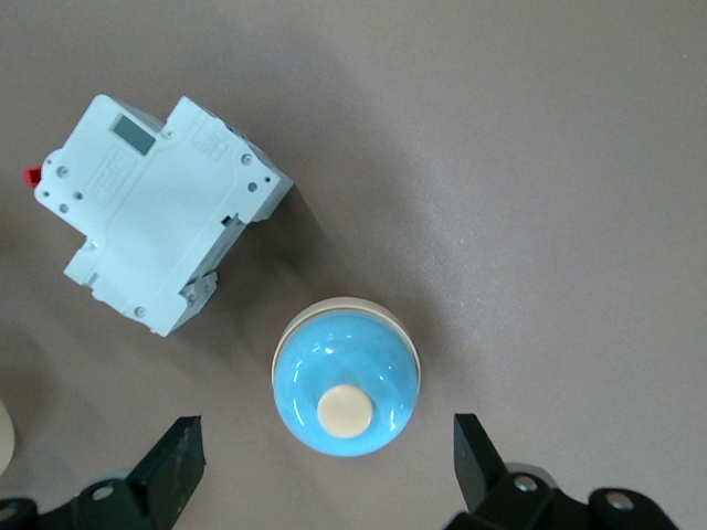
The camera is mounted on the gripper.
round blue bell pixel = (346, 379)
